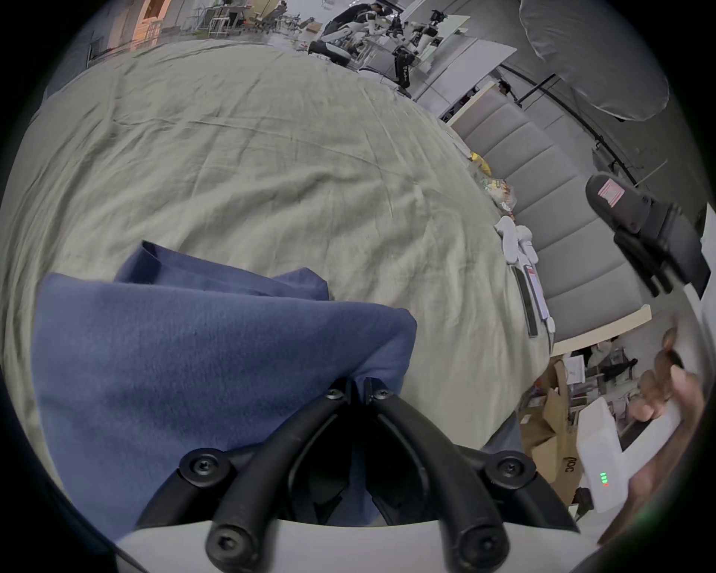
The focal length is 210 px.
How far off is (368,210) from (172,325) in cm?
19.5

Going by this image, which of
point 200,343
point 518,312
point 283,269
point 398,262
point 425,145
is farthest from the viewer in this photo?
point 425,145

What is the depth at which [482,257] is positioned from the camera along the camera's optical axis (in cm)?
32.8

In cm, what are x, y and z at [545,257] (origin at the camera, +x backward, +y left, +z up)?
(-53.5, -63.5, 10.3)

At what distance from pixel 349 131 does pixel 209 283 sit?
0.294 metres

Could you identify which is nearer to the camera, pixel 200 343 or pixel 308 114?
pixel 200 343

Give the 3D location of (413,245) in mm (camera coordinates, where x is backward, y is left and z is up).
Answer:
(-229, -61, 47)

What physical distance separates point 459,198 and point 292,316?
0.413m

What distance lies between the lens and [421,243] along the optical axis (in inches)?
9.44

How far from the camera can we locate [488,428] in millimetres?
188

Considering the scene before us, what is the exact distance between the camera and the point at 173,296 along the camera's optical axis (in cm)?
8.2

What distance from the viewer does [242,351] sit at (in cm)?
9.0

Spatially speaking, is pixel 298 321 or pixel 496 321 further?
pixel 496 321

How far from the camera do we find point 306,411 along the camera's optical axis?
7.5 cm

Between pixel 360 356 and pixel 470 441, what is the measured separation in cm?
17.9

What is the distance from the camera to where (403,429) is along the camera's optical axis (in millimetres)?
64

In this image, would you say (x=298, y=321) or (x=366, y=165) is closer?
(x=298, y=321)

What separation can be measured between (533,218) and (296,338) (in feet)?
2.773

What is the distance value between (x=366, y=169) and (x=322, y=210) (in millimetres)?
112

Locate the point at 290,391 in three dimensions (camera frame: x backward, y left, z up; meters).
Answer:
(-0.101, 0.036, -0.056)

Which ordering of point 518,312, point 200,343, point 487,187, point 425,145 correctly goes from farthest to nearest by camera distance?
point 487,187
point 425,145
point 518,312
point 200,343

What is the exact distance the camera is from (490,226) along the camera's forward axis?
432mm

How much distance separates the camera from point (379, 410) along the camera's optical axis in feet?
0.254
